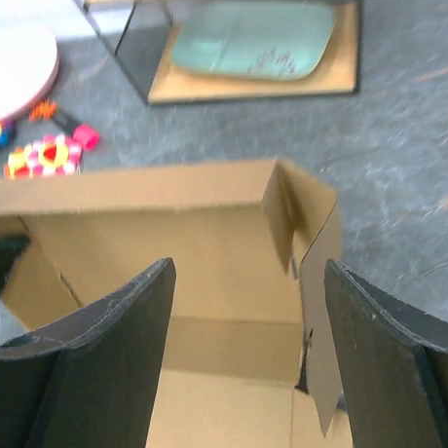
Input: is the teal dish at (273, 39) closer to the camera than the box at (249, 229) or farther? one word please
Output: farther
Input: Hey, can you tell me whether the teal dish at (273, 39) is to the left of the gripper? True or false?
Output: false
